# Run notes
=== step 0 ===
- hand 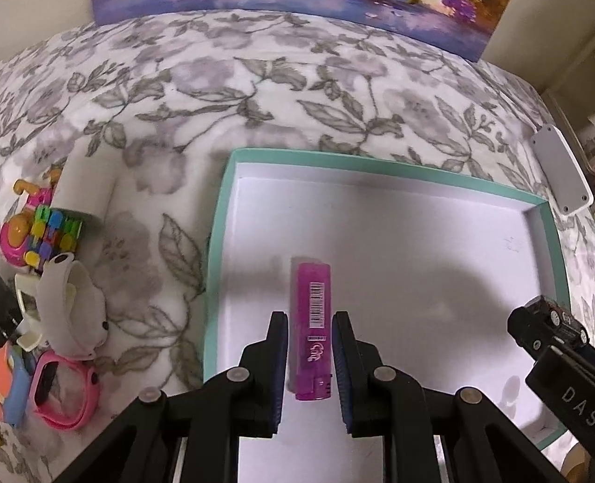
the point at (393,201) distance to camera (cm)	20
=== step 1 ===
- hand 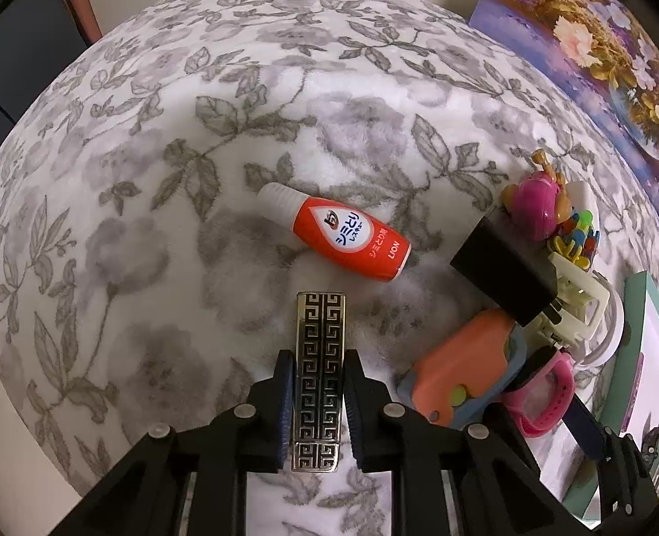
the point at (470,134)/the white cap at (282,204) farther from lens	point at (470,134)
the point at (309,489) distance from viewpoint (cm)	10
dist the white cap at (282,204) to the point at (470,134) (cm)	15
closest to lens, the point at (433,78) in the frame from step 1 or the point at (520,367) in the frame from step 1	point at (520,367) in the frame from step 1
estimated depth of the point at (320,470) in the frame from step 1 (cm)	10
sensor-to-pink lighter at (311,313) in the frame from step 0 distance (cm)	16
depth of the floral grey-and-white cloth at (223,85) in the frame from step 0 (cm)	22
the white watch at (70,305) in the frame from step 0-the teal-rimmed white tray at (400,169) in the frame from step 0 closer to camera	white watch
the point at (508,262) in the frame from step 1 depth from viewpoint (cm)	10
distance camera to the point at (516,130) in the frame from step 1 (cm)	18
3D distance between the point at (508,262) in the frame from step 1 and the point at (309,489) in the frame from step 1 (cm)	14
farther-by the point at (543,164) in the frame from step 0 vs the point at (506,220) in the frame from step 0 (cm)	4
